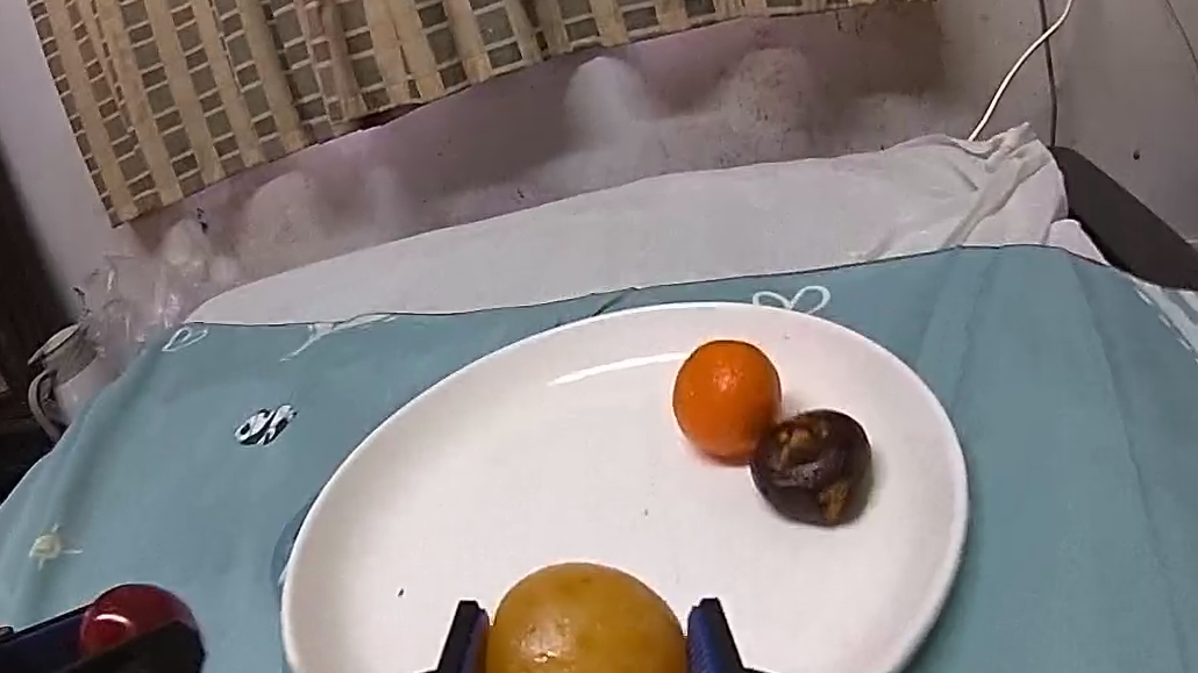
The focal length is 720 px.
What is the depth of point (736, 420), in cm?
27.3
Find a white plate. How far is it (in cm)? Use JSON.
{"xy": [548, 450], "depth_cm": 33.1}
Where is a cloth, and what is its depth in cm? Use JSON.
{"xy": [1182, 628], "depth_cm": 14.9}
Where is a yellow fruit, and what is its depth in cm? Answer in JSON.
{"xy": [587, 654], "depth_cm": 10.9}
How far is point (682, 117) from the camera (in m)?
0.976
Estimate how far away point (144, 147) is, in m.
0.983
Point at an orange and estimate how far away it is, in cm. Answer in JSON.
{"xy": [729, 398], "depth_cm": 27.2}
